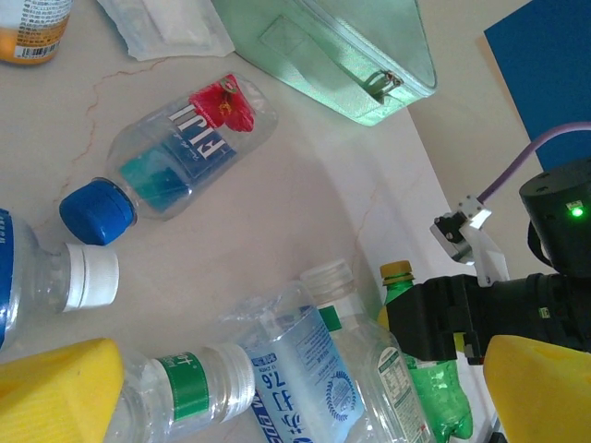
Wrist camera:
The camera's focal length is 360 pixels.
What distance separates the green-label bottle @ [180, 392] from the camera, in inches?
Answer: Around 7 in.
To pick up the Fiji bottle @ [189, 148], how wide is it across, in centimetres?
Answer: Approximately 5 cm.
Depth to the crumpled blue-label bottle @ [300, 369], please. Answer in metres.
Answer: The depth is 0.21 m.
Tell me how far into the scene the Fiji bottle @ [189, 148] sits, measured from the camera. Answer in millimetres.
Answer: Approximately 210 mm.
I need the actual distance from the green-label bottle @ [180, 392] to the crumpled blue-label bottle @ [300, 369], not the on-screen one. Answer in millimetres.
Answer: Around 71 mm.
